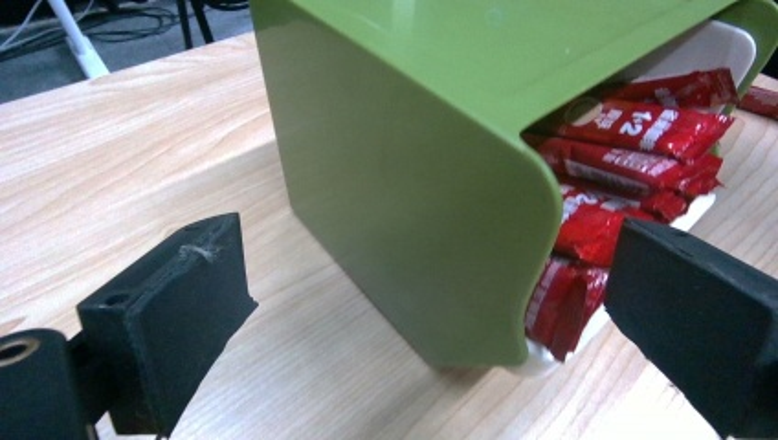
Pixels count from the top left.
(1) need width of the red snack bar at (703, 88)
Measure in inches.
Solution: 0.5 in.
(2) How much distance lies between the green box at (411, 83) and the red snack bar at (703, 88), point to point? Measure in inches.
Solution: 4.9 in.
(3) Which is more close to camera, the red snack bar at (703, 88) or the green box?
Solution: The green box.
